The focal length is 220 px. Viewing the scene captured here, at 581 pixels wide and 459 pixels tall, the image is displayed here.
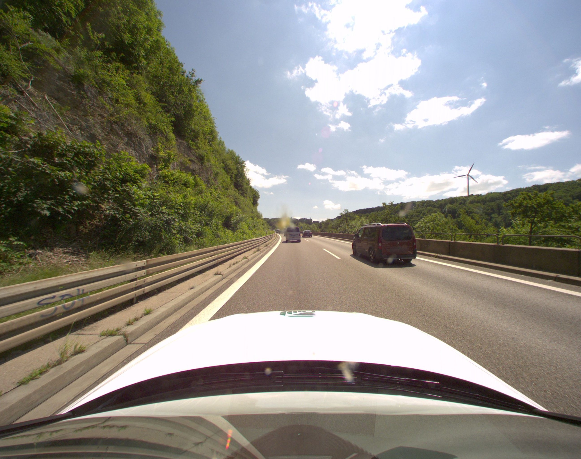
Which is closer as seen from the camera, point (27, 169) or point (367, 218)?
point (27, 169)

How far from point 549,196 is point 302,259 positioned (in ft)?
49.2

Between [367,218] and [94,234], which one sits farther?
[367,218]

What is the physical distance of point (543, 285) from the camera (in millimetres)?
5556

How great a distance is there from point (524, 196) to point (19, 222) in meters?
23.2

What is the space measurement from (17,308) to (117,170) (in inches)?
294

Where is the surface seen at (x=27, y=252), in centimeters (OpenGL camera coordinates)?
(-693, -63, -564)

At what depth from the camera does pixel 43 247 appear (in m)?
6.18

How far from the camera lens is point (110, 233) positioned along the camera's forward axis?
24.8 feet

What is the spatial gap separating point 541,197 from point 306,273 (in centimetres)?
1612

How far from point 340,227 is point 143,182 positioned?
57773 mm

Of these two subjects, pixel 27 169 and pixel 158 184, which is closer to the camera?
pixel 27 169

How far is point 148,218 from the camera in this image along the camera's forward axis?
769cm

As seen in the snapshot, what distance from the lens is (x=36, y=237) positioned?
242 inches

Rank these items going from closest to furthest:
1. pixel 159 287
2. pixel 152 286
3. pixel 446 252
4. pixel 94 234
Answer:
pixel 152 286
pixel 159 287
pixel 94 234
pixel 446 252

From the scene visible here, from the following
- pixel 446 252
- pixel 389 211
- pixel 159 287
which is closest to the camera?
pixel 159 287

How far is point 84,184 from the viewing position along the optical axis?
25.7 feet

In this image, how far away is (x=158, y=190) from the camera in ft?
33.0

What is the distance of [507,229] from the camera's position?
1785cm

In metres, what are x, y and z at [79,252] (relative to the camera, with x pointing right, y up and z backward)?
(-6.67, -0.75, -6.73)

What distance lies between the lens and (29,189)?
5587mm

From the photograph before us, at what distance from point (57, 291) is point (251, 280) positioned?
4328 mm

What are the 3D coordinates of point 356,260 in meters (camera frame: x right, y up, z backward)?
(2.95, -1.54, -10.39)
